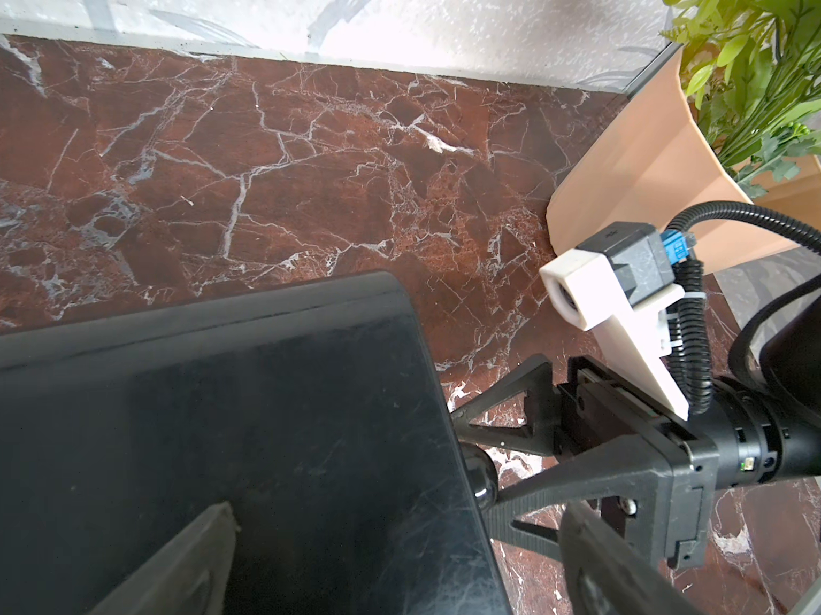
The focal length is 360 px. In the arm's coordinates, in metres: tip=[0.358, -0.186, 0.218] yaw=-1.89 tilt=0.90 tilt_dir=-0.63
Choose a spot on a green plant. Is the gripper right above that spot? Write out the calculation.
Green plant: pixel (776, 59)
Where the gripper would land: (370, 514)
Offset right in the image: about 0.304 m
Offset up in the image: about 0.286 m
Image right, in the arm's axes = (cos(yaw), sin(yaw)) = (cos(-1.89), sin(-1.89)) = (-0.314, -0.949)
Image up, in the arm's axes = (-sin(yaw), cos(yaw)) = (0.949, -0.314)
Move = offset right * image right + offset up * image up = 0.304 * (-0.314, -0.949) + 0.286 * (0.949, -0.314) = (0.176, -0.378) m
Goal = tip + move = (0.358, -0.186) + (0.176, -0.378) = (0.534, -0.564) m
Length of the move = sqrt(0.176^2 + (-0.378)^2) = 0.417 m
Lined up (within 0.02 m)? 0.417 >= 0.02, so no
